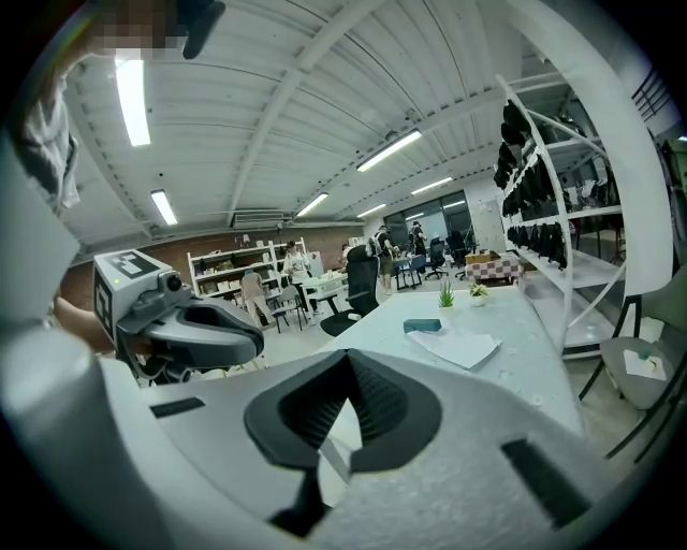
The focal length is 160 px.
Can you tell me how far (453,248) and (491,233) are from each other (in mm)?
1686

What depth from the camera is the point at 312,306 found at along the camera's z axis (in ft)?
11.092

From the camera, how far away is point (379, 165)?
323.7 centimetres

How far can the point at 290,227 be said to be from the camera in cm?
477.2

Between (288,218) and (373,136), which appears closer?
(373,136)

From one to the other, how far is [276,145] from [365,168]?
5.006 feet

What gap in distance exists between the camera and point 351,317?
158.4 centimetres

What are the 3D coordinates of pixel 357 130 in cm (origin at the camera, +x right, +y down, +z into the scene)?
(18.7, -218.8, 204.4)

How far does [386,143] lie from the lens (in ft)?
7.814

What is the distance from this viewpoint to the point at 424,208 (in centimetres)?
483.0

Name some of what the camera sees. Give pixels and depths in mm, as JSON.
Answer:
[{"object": "stapler", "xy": [421, 326], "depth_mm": 428}]

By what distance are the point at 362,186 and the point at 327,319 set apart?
3.787m

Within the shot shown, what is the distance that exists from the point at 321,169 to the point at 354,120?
51.14 inches

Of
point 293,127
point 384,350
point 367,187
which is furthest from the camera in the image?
point 367,187

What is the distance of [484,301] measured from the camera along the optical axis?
1.597 feet

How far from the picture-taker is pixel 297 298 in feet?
10.055

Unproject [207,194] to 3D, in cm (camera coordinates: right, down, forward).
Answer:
(-275.9, -151.1, 245.2)

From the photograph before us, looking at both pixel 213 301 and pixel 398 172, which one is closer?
pixel 213 301
